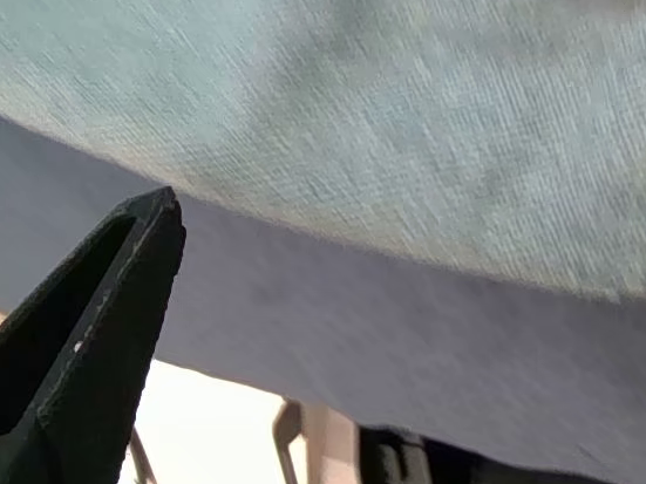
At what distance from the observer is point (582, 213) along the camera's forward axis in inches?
4.36

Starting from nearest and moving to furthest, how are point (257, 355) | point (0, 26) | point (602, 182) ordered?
1. point (602, 182)
2. point (0, 26)
3. point (257, 355)

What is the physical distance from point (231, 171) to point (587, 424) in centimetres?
9.5

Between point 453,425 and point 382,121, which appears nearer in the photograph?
point 382,121

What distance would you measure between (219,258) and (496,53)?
109 millimetres

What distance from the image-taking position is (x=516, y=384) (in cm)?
16.4

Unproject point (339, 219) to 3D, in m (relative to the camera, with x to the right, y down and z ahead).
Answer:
(0.003, -0.004, 0.131)

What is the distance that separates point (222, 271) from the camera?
209mm

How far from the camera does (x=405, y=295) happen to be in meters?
0.168

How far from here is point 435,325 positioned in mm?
168

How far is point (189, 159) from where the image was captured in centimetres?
13.6

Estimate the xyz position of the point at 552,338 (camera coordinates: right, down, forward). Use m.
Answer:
(0.047, 0.020, 0.149)

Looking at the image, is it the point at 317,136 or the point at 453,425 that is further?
the point at 453,425

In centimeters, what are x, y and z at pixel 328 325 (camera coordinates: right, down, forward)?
(0.2, 2.1, 19.4)

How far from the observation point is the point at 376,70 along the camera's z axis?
0.411ft

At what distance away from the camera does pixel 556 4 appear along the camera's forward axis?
111 mm

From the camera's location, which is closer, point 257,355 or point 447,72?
point 447,72

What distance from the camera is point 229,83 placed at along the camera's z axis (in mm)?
133

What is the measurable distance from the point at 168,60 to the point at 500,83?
6.1 cm

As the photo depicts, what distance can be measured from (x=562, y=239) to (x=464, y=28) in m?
0.037

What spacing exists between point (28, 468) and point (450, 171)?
0.074 metres

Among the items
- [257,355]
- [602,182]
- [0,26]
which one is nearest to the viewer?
[602,182]

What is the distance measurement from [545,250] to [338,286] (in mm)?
75
